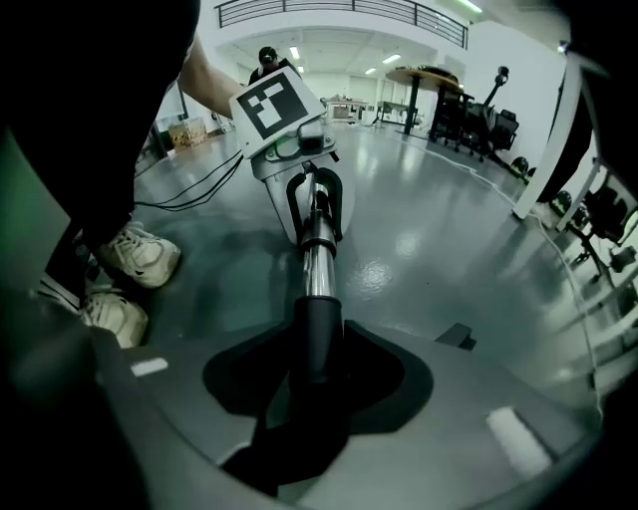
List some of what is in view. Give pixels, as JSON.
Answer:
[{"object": "nozzle", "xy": [318, 324]}]

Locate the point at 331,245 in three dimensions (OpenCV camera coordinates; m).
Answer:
(0.013, -0.006, 0.183)

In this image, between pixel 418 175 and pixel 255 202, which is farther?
pixel 418 175

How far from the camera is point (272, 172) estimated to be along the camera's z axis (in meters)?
0.177

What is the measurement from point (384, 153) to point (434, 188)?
355 mm

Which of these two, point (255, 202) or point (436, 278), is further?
point (255, 202)

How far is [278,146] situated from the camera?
0.158m

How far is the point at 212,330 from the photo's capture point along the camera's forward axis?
0.149 m

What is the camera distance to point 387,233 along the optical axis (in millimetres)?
259

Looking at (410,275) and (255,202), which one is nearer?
(410,275)

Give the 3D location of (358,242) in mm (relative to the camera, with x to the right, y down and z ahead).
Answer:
(62, -14, 246)

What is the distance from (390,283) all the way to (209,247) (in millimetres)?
305

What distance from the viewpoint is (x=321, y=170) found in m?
0.190

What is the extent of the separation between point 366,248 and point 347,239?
0.035 metres

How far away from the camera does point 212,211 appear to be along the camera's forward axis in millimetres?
317

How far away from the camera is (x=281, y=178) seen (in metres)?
0.182

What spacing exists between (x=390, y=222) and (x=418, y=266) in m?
0.106

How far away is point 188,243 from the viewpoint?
0.247 meters
